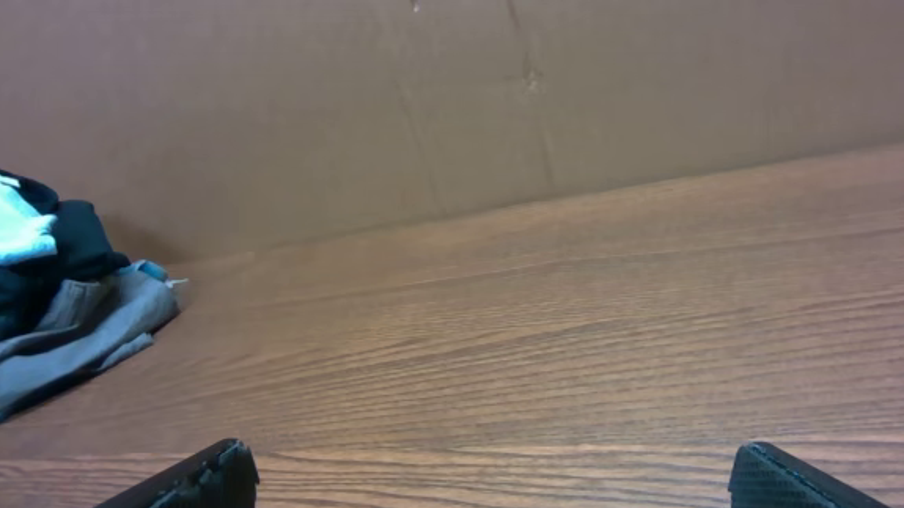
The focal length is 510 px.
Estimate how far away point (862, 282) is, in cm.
36.2
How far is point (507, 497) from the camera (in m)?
0.288
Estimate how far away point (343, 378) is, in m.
0.426
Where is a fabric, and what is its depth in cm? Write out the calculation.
Position in the image: (104, 315)
Opposite edges: (54, 301), (93, 375)
Size in the image = sqrt((93 - 54)^2 + (375 - 301)^2) = 84 px
Actual size: about 8.6 cm
Distance from the camera = focal length * actual size / size in the image = 510 * 8.6 / 84 = 52.2 cm
